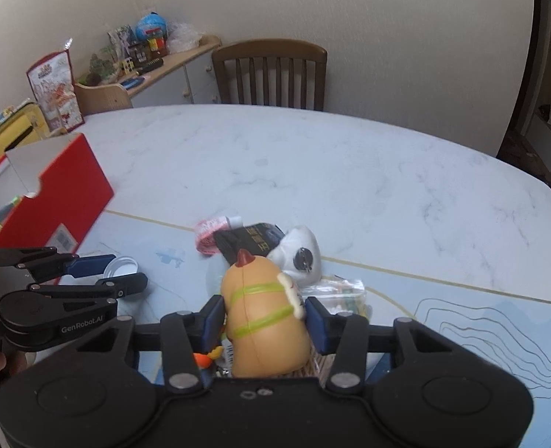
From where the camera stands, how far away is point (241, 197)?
0.320 m

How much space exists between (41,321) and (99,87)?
0.709 meters

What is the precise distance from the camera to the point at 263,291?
0.131 meters

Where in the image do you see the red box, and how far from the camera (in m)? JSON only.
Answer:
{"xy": [51, 203], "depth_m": 0.233}

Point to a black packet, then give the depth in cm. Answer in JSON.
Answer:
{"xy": [253, 240], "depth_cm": 22.8}

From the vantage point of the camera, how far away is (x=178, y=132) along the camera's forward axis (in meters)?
0.446

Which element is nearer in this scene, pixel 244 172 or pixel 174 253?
pixel 174 253

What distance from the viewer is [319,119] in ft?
1.451

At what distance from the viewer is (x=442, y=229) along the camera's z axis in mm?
272

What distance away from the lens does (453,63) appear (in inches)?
29.73

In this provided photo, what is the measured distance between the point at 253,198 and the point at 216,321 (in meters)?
0.218

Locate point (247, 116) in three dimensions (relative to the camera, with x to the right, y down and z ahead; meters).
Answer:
(-0.049, -0.191, 0.462)

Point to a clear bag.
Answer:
(341, 292)

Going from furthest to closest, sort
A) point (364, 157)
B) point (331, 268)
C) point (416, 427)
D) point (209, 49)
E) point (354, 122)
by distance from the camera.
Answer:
point (209, 49)
point (354, 122)
point (364, 157)
point (331, 268)
point (416, 427)

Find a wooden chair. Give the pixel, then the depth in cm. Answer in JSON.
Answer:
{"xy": [272, 76], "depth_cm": 100.0}

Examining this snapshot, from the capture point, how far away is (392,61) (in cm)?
84.8

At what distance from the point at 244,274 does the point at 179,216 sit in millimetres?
196

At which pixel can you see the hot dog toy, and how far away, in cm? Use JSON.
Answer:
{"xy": [266, 314], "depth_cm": 12.2}

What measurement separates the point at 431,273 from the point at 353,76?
965 mm

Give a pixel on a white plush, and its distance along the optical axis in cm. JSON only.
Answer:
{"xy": [301, 257], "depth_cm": 21.5}

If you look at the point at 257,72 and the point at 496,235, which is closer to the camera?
the point at 496,235

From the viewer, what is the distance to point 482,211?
0.287m

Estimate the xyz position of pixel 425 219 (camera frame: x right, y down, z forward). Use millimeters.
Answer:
(173, -7, 282)
